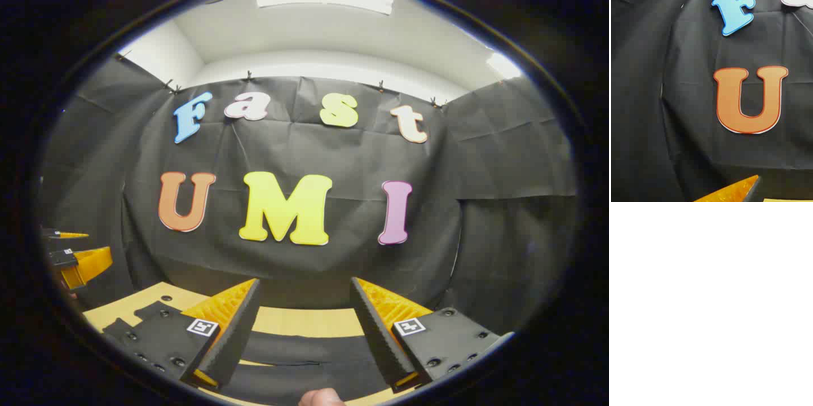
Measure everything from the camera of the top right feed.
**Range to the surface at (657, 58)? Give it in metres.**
Depth: 0.922 m.

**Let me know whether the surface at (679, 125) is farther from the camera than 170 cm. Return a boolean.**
false

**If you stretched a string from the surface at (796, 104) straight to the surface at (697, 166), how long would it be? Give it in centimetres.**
It comes to 55.9 cm.

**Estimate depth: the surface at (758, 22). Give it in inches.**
Maybe 30.1 in.

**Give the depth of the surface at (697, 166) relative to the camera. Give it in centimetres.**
Maybe 83.8 cm.

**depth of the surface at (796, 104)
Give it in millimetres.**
621 mm.

